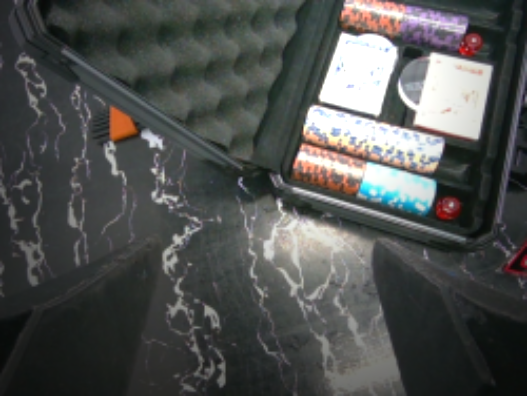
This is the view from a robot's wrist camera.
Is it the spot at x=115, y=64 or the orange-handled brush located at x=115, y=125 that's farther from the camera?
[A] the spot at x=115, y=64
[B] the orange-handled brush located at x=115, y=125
[B] the orange-handled brush located at x=115, y=125
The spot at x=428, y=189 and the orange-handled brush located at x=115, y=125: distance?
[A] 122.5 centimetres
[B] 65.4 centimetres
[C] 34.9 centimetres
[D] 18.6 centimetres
[C] 34.9 centimetres
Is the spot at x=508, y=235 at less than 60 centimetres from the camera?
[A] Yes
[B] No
[A] Yes
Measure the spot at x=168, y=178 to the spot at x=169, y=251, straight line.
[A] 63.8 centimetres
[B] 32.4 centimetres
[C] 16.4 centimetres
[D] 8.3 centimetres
[D] 8.3 centimetres
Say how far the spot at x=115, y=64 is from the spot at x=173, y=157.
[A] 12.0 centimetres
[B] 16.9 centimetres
[B] 16.9 centimetres
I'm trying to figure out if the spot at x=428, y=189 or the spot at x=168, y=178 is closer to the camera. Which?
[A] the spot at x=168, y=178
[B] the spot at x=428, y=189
[B] the spot at x=428, y=189
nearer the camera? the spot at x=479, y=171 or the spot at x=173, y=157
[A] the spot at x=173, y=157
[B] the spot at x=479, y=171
[B] the spot at x=479, y=171
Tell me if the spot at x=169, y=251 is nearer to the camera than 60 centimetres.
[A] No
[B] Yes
[B] Yes
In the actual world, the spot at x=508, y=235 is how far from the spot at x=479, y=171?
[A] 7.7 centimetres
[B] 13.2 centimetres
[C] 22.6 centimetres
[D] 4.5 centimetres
[A] 7.7 centimetres
